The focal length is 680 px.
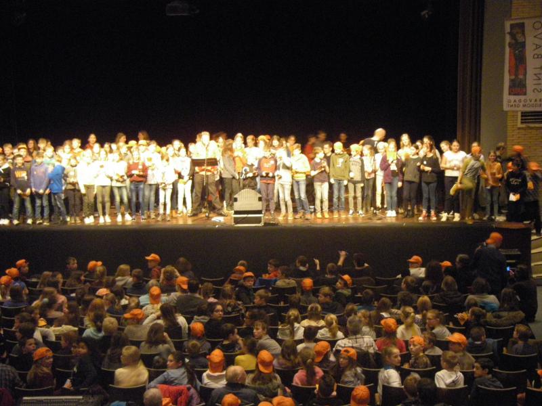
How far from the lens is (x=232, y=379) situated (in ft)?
23.1

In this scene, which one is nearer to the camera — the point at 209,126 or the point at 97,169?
the point at 97,169

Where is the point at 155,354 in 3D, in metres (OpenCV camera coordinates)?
(-1.41, 1.86, 8.31)

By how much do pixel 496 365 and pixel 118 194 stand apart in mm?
9524

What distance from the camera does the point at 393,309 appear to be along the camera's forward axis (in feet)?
33.5

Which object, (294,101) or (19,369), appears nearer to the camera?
(19,369)

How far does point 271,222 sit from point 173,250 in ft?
7.14

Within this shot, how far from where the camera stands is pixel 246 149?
16156mm

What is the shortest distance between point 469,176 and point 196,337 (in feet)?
25.0

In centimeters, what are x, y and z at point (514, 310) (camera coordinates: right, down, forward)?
(343, 152, 957)

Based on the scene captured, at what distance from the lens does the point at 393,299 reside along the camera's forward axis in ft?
37.7

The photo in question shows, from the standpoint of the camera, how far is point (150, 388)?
23.7ft

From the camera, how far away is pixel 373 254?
14.1 meters

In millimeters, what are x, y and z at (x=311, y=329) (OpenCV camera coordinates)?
(506, 1561, 8398)

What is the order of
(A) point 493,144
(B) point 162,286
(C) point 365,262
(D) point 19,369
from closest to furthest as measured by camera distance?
(D) point 19,369
(B) point 162,286
(C) point 365,262
(A) point 493,144

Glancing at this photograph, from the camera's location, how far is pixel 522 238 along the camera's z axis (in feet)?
43.9

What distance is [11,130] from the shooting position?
1947cm

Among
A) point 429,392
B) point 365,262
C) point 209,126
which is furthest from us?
point 209,126

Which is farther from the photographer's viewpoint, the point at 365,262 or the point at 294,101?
the point at 294,101

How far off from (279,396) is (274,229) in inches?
297

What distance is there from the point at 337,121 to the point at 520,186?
6.87 meters

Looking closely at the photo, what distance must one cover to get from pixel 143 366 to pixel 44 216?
27.9 feet

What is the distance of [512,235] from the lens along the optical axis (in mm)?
13359
